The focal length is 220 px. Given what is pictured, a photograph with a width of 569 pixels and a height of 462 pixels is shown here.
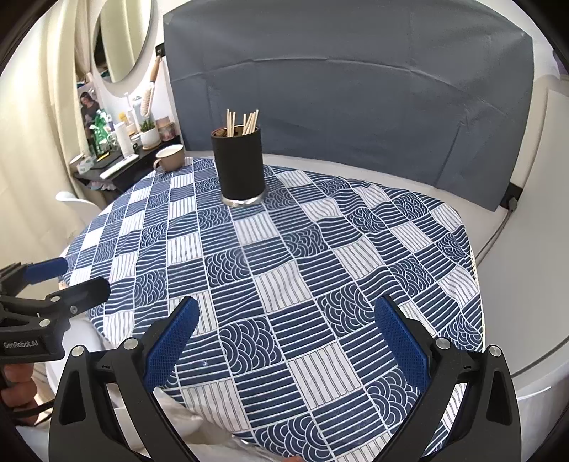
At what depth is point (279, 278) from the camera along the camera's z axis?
0.340 meters

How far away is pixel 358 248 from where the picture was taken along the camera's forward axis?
38.2cm

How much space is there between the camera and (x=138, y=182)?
62.8cm

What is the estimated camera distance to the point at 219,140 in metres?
0.388

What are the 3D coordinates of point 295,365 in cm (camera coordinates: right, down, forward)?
(1.4, 16.4, 24.4)

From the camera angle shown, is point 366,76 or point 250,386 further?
point 366,76

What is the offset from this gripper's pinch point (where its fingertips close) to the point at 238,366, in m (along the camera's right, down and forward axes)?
(-0.059, 0.131, 0.114)

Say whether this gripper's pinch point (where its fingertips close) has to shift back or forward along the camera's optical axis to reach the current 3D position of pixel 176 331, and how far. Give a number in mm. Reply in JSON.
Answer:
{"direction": "back", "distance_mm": 46}

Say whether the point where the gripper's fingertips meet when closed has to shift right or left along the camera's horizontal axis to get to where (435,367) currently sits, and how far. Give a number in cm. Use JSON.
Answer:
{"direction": "right", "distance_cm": 5.3}

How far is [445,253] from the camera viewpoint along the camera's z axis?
35.9 cm

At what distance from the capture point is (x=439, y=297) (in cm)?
29.3

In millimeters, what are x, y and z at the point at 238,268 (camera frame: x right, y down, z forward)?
(-77, 54, 361)

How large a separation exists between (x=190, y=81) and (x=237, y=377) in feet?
2.770

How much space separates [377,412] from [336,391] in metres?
0.064

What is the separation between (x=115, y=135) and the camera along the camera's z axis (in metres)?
0.763

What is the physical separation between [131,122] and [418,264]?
1201 millimetres

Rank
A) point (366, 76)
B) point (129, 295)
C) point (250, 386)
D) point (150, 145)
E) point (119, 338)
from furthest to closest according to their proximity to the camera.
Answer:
point (150, 145) > point (366, 76) > point (129, 295) > point (119, 338) > point (250, 386)

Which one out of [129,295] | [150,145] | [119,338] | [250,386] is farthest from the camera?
[150,145]

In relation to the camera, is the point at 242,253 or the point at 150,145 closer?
the point at 242,253

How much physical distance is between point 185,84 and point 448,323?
0.973 m

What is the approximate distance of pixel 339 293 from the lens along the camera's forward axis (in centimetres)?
31.9

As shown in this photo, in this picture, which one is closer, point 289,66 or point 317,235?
point 317,235

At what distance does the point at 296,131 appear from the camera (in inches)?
23.20

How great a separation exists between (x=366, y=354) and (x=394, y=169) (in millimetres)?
499

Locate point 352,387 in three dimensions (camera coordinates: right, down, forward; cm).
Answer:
(8.5, 18.8, 21.6)

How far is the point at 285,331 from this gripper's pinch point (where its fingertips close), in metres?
0.177

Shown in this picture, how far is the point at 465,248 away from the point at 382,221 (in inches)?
8.44
